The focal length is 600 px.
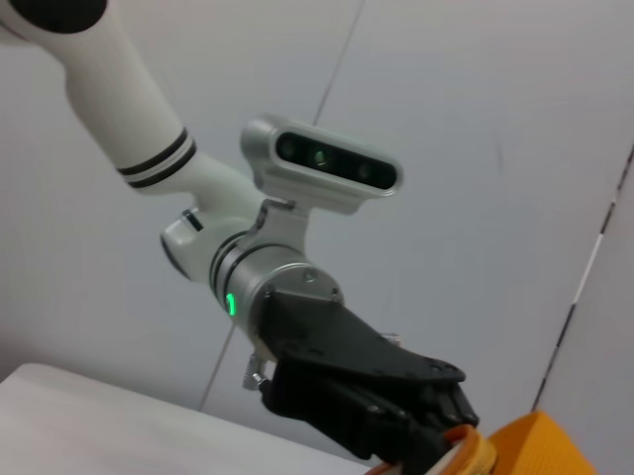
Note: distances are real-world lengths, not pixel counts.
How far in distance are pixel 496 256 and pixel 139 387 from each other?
489mm

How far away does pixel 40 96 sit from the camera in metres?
0.688

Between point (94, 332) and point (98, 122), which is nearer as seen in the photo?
point (98, 122)

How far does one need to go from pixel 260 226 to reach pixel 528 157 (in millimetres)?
514

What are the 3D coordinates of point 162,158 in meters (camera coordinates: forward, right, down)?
(0.408, -0.109, -0.054)

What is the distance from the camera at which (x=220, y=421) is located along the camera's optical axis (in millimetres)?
752

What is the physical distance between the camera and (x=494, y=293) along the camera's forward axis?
2.657 feet

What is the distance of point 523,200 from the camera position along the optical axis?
0.804m

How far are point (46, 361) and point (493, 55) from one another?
26.42 inches

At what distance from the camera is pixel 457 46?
2.525ft

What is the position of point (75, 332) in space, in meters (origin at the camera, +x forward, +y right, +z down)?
(0.721, -0.296, 0.112)

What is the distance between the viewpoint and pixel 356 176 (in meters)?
0.382

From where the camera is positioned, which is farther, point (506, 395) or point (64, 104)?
point (506, 395)

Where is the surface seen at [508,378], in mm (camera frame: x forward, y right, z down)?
(823, 252, 191)

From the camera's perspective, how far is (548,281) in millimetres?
820

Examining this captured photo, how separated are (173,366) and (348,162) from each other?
468mm

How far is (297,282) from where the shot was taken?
37.7cm

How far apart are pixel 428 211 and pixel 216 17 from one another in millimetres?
355

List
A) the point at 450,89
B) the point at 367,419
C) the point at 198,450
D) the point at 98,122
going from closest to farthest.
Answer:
1. the point at 367,419
2. the point at 98,122
3. the point at 198,450
4. the point at 450,89

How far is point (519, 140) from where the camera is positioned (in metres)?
0.796

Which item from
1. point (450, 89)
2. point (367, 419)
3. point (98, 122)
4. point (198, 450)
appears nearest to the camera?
point (367, 419)

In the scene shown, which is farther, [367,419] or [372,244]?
[372,244]

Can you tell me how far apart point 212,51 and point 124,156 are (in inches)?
14.14
